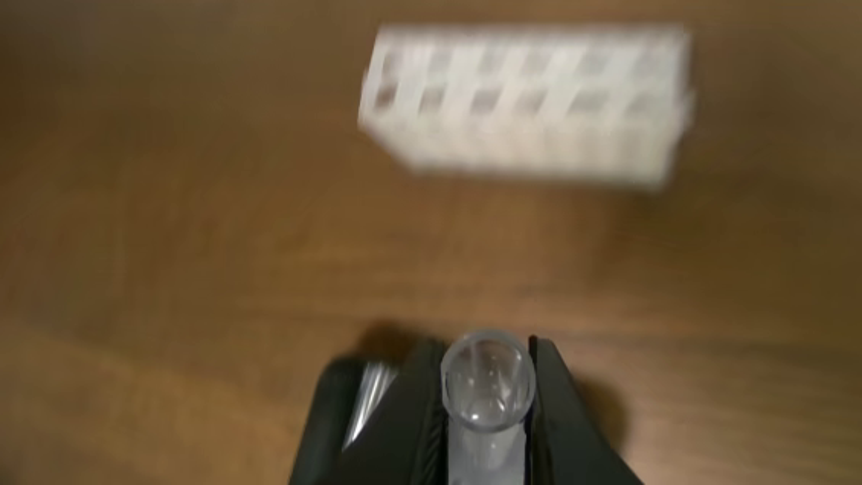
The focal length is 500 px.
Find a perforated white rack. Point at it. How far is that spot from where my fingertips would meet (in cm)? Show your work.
Where the fingertips would meet: at (487, 368), depth: about 9.9 cm
Perforated white rack: at (510, 101), depth: about 26.8 cm
Ahead = object depth - fingertip depth = 26.8 - 9.9 = 16.9 cm
Right of the fingertips: about 1.3 cm
Down from the fingertips: about -9.2 cm
Distance = sqrt(ahead^2 + right^2 + down^2) = sqrt(16.9^2 + 1.3^2 + (-9.2)^2) = 19.3 cm
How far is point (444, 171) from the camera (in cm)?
36.5
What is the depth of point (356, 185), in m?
0.382
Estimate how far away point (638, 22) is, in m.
0.353
